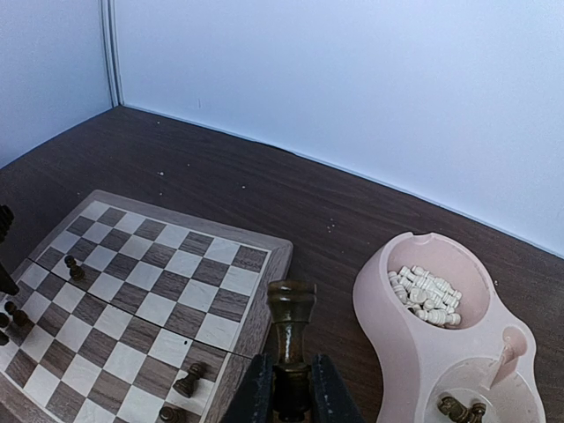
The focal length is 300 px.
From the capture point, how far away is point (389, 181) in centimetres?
50.5

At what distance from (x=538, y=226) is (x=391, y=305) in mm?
397

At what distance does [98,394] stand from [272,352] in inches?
6.22

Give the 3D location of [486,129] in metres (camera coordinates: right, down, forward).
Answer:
(0.312, -0.124, 0.382)

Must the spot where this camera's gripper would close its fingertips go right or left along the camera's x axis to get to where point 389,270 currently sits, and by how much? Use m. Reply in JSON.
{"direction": "right", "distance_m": 0.110}

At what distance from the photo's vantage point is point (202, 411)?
7.08 inches

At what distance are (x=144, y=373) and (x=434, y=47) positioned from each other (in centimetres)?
52.2

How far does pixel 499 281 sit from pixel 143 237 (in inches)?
18.10

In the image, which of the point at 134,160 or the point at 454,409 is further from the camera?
the point at 134,160

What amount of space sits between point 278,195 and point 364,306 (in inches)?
8.37

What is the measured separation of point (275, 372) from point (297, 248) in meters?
0.28

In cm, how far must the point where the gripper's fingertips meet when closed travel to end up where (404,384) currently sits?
16.9

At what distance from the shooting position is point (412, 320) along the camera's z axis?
23.0 cm

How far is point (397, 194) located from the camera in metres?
0.47

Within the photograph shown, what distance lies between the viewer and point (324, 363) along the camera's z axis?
0.08 metres

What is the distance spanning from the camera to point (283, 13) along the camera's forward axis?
1.411ft

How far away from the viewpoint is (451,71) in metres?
0.37

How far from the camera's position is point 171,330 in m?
0.23

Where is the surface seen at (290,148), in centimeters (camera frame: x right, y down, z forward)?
(0.8, -11.6, 56.4)

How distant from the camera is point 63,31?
1.585 feet

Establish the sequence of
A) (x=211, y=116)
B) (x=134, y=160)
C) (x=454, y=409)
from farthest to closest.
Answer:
(x=211, y=116) → (x=134, y=160) → (x=454, y=409)

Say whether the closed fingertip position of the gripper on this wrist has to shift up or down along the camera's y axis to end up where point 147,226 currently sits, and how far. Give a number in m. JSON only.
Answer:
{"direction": "up", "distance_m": 0.035}

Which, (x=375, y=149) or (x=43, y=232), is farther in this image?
(x=375, y=149)

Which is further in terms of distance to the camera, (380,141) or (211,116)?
(211,116)

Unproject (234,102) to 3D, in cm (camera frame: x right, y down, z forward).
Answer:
(-10.3, -21.2, 56.6)

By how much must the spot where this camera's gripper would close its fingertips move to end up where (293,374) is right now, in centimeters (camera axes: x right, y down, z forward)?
(0.1, -0.5, -1.1)

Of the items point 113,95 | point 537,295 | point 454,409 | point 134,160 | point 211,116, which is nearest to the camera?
point 454,409
